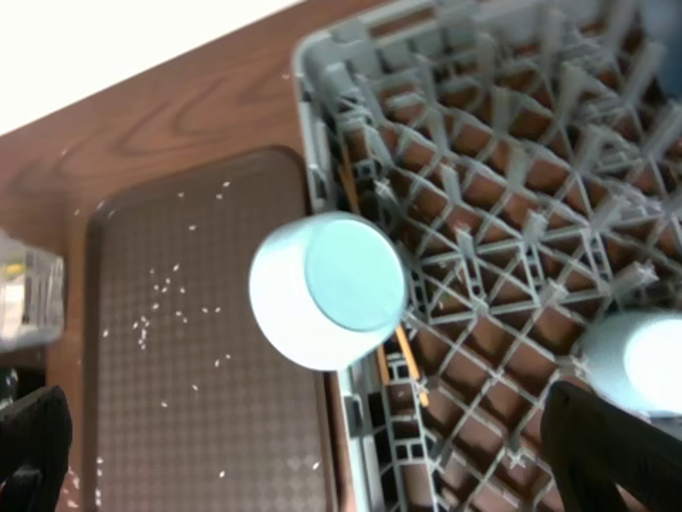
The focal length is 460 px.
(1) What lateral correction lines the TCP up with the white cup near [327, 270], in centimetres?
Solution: 1 cm to the right
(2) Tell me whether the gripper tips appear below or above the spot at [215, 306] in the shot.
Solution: Below
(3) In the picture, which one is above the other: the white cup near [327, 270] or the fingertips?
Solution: The white cup near [327, 270]
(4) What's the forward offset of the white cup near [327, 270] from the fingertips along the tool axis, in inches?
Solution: Approx. 8 in
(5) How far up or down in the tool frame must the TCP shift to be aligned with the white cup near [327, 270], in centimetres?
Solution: 7 cm down
